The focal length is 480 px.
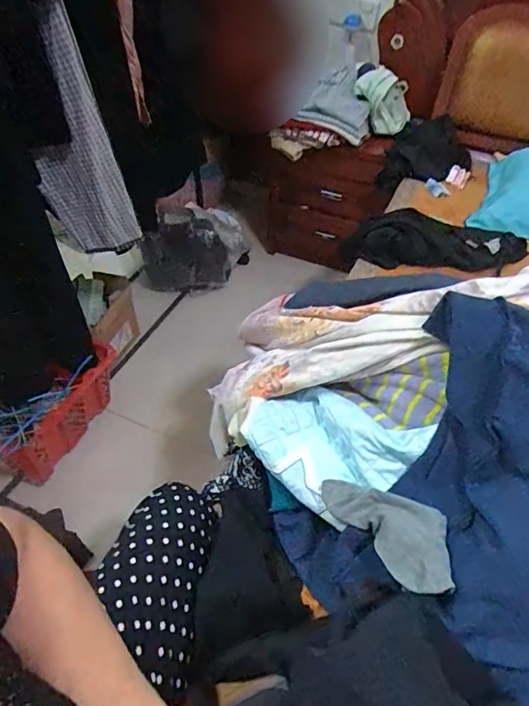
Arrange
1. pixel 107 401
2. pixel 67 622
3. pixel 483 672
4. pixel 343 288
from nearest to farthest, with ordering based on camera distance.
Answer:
pixel 67 622 → pixel 483 672 → pixel 343 288 → pixel 107 401

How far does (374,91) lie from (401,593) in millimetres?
1394

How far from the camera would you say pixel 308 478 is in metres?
0.662

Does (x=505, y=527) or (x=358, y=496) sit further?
(x=358, y=496)

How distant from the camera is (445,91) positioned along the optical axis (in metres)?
1.496

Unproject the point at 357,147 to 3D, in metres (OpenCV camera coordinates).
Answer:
(0.282, -0.618, 1.457)

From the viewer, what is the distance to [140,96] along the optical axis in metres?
1.040

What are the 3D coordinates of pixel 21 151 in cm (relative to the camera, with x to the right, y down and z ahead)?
(-43.2, -35.8, 85.6)

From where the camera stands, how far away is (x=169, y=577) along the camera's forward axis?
0.591m

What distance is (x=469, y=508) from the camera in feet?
1.901

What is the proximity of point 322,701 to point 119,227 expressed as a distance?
92.1 cm

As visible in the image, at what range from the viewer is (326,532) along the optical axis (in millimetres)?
647

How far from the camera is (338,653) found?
580 mm

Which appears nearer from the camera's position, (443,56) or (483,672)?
(483,672)

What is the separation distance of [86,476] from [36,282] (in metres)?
0.548

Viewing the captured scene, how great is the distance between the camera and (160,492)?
2.301ft

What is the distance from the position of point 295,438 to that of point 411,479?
16.8 cm

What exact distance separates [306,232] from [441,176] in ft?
1.576

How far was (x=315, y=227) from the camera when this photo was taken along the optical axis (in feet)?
5.604

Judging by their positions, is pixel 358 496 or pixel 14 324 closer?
pixel 358 496

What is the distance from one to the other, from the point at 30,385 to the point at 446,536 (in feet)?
3.663

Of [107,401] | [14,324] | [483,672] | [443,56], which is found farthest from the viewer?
[443,56]

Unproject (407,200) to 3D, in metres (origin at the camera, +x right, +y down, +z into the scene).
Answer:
(0.418, -0.444, 1.413)
